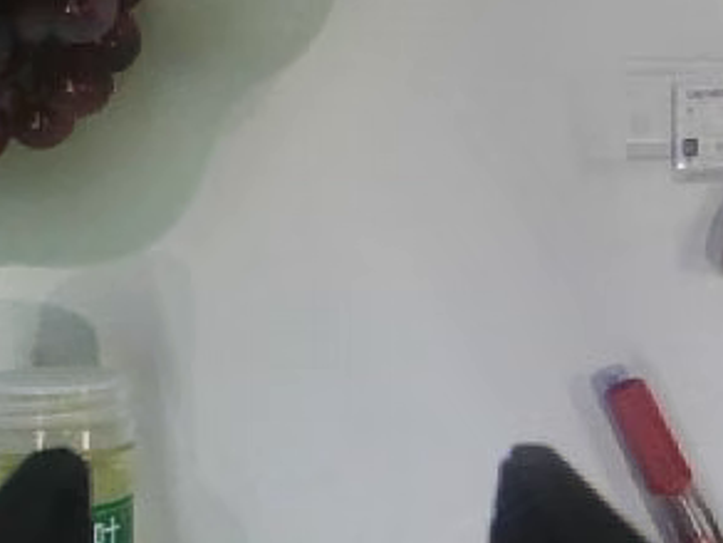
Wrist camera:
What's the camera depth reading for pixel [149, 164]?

34.9 cm

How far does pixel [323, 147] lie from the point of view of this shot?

35.8 cm

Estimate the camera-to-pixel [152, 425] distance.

35.2 cm

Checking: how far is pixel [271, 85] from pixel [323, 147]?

2.4 cm

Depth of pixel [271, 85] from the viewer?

35.4 cm

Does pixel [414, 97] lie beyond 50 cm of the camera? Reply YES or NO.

NO

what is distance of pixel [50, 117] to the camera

31.9 cm

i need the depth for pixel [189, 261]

35.2 cm

